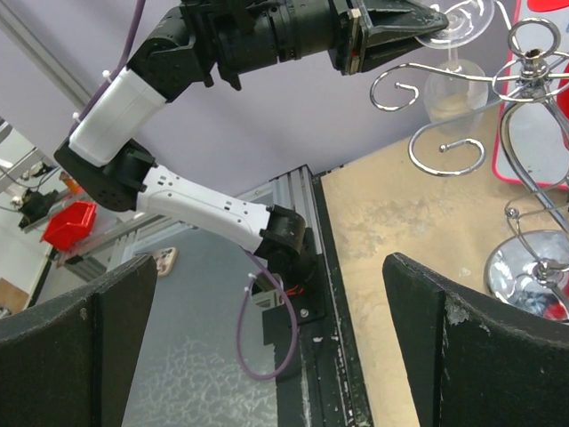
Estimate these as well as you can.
Could you tell me how far apart the spot at x=502, y=28 and the spot at x=168, y=92 really are? In millimeters, please. Leave out the unit.
631
Depth estimate for the spot at x=502, y=28, please. In millimeters, please. Leave out the unit.
704
Which one is closer up, the spot at x=320, y=246 or the spot at x=168, y=92?
spot at x=168, y=92
What's the z-distance of the spot at x=491, y=122 from the camera? In millimeters, please. Leave out the unit.
726
Determine whether the spot at x=128, y=242 is positioned at a distance of less than 2500 millimetres from the camera. Write 1 for yes and 0 for no.
1
Depth of the spot at x=412, y=328 from the viewer? In millimeters, please. Leave out the unit.
120
